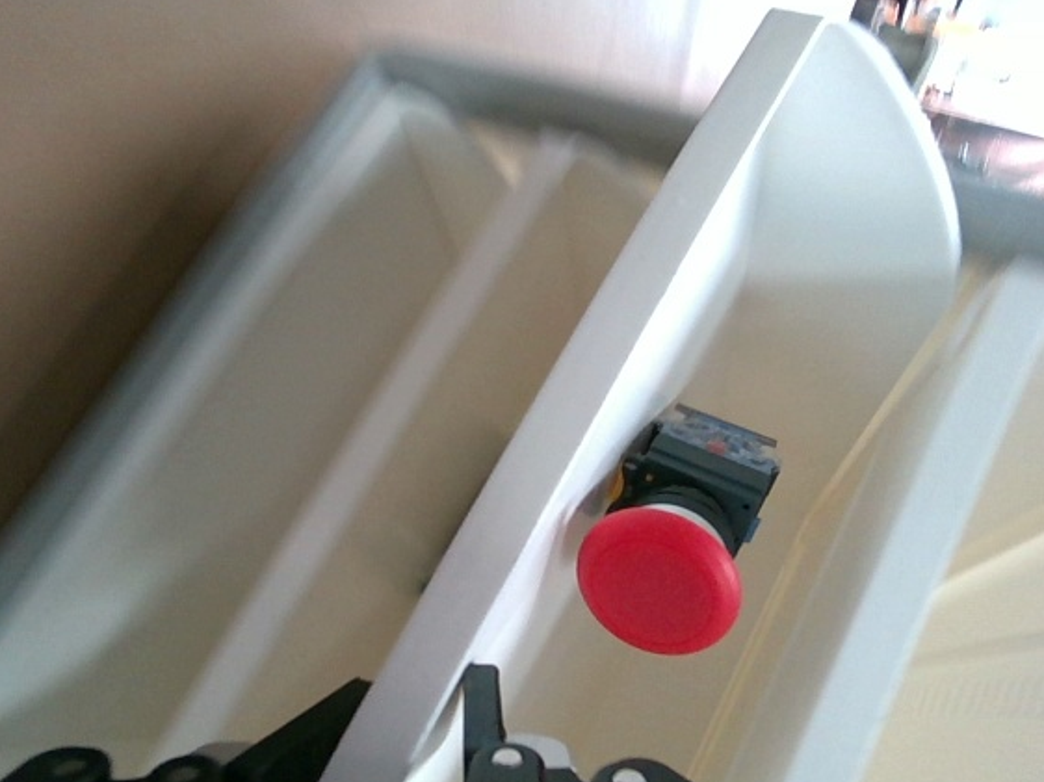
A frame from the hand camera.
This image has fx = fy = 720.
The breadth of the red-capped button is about 4 cm.
